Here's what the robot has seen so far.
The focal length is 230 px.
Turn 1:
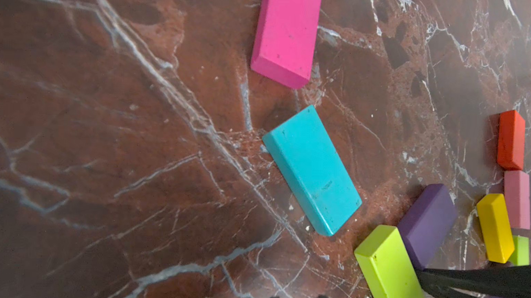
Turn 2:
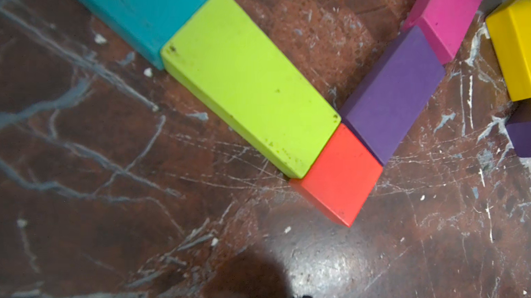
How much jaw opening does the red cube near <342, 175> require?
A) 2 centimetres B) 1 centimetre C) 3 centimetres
C)

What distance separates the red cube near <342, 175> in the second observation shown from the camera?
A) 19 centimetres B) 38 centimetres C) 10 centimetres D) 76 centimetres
C)

